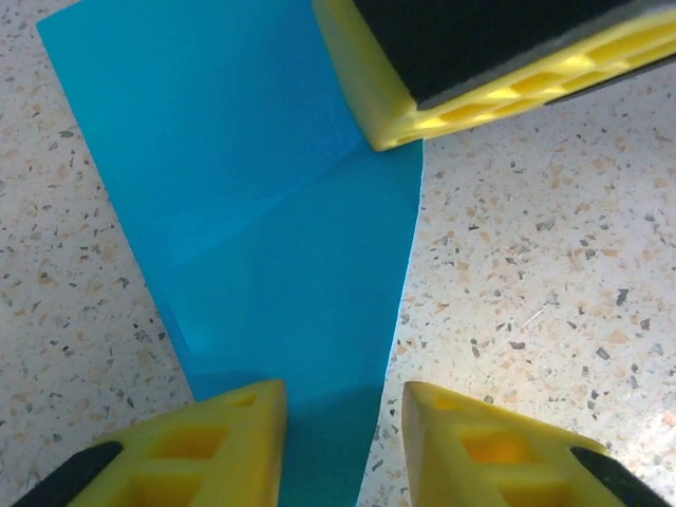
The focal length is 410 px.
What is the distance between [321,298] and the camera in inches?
4.61

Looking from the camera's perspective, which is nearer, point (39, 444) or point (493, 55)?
point (493, 55)

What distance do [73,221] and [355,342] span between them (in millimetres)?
98

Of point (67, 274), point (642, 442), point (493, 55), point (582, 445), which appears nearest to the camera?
point (493, 55)

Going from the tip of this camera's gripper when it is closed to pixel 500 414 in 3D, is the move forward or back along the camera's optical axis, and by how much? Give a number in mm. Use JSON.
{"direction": "back", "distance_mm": 20}

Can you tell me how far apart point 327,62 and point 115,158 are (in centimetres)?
7.8

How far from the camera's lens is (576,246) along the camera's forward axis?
12.1 cm

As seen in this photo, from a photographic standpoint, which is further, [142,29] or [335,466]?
[142,29]

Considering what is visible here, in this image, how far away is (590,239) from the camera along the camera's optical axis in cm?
12.2

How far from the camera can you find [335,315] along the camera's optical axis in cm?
11.5

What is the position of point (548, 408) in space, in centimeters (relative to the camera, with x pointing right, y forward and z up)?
(5.6, 10.7, -4.1)

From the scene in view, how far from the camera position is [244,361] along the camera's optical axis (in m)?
0.11

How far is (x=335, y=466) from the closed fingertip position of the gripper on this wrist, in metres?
0.02

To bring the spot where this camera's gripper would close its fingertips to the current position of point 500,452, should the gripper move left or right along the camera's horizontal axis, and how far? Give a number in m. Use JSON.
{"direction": "right", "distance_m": 0.027}

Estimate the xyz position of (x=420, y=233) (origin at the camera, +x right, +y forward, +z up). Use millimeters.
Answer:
(25, 125, 6)

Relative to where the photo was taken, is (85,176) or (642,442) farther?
(85,176)

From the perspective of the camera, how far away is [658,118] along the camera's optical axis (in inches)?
5.30

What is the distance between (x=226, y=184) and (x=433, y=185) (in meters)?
0.07

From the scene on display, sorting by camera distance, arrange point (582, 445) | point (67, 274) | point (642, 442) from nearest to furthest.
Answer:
point (582, 445) → point (642, 442) → point (67, 274)

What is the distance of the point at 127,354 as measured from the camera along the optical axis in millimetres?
116

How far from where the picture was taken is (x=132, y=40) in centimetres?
14.3

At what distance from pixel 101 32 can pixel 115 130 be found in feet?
0.13

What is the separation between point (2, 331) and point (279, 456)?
3.79 inches

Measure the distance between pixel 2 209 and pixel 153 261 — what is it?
0.06m

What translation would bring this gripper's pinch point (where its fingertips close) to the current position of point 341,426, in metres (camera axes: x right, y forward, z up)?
(0.000, 0.014, -0.011)

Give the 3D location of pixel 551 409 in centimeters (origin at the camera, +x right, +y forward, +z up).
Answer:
(5.6, 10.7, -4.1)

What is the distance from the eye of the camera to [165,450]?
6.5cm
